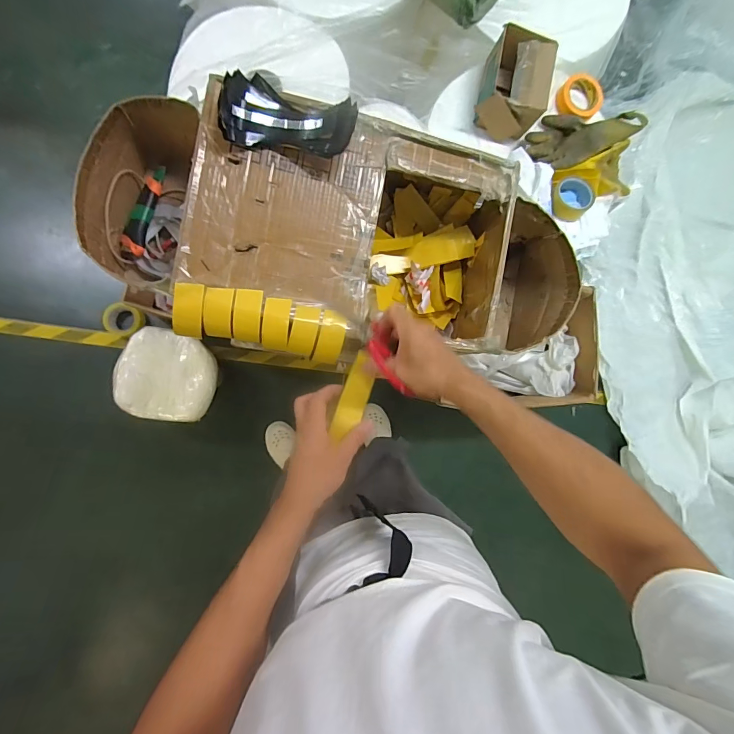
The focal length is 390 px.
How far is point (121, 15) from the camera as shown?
138.8 cm

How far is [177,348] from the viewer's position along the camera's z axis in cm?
114.6

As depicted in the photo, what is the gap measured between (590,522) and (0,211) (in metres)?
1.81

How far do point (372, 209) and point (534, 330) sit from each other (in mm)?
380

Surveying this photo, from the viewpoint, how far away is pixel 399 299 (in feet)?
2.36

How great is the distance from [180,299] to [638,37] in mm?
1913

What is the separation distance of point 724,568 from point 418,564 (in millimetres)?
1861

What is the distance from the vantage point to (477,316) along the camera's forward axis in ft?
2.12

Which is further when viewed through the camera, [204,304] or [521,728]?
[204,304]

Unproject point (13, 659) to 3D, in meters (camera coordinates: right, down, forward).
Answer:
(-1.238, 1.024, 1.380)

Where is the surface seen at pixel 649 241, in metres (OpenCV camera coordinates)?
(1.099, -0.486, 1.532)

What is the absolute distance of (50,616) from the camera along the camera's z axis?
1437mm

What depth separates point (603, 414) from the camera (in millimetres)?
1516

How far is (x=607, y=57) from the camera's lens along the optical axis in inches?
42.56

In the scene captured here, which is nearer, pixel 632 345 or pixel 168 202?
pixel 168 202

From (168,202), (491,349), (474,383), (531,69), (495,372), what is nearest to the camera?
(474,383)

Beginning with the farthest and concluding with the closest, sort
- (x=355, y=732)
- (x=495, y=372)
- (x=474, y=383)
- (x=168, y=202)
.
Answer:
(x=495, y=372), (x=168, y=202), (x=474, y=383), (x=355, y=732)

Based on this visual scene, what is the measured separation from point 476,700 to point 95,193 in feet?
2.33

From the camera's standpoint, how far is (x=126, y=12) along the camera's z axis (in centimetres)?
139.3

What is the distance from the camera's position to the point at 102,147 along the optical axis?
0.55 metres

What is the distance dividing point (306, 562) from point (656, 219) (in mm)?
1771

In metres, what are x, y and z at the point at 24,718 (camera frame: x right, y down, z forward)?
(-1.200, 1.232, 1.382)

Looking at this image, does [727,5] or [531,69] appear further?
[727,5]
